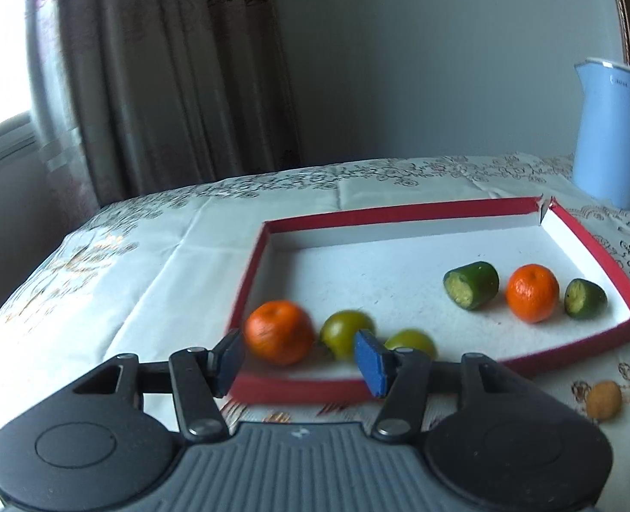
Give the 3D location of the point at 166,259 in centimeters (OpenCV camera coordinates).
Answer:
(-17.3, 0.4, 34.7)

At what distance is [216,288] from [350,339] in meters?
0.15

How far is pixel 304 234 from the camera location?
320mm

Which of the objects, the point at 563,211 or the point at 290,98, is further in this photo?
the point at 290,98

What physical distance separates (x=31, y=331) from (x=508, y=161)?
0.79 meters

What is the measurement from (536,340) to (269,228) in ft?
0.85

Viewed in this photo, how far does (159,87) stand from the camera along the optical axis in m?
0.65

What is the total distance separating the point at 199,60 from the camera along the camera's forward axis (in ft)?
2.39

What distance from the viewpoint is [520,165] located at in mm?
495

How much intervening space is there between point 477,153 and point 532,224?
0.82 metres

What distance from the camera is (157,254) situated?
0.36m

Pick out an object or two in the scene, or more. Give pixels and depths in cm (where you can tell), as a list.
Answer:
- blue electric kettle (610,135)
- red-rimmed tray (434,208): 30.6 cm

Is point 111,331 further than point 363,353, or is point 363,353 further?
point 111,331

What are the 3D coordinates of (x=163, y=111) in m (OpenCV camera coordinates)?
(-0.372, -0.360, 0.674)

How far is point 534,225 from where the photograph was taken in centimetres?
30.1

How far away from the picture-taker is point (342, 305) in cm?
24.9

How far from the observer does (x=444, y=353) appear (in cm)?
19.5

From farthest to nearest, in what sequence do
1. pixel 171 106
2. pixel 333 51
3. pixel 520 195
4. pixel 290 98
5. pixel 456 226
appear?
pixel 290 98 → pixel 333 51 → pixel 171 106 → pixel 520 195 → pixel 456 226
